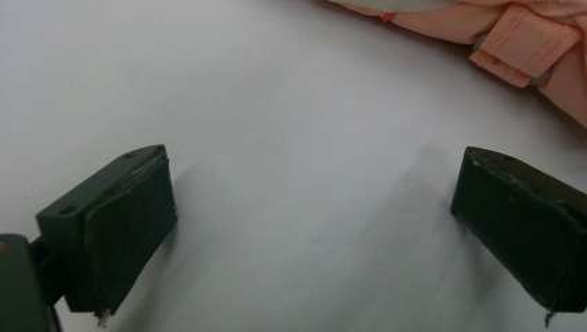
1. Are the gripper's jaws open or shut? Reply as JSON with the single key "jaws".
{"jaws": "open"}
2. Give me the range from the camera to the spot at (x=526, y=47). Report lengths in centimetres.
10
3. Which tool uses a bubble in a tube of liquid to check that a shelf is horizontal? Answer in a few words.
A spirit level
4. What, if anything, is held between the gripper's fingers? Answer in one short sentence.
The gripper is not holding anything.
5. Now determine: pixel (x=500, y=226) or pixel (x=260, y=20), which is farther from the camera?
pixel (x=260, y=20)
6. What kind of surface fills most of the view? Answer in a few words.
A plain, pale whitish surface
